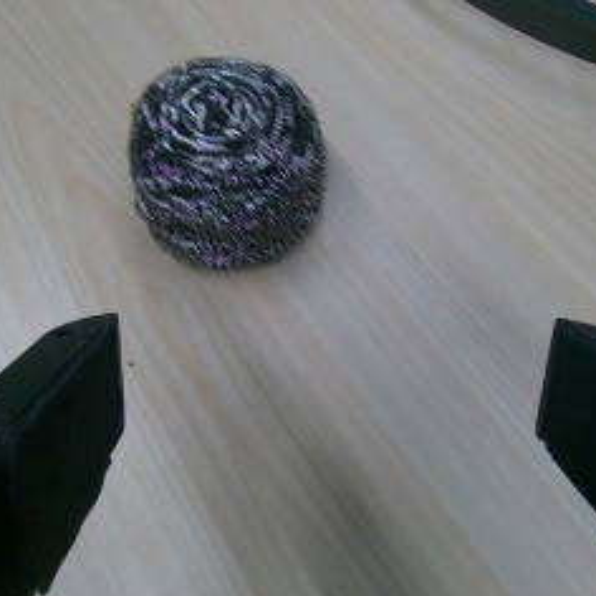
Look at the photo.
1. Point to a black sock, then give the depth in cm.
Not found
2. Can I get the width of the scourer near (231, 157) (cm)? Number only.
5.5
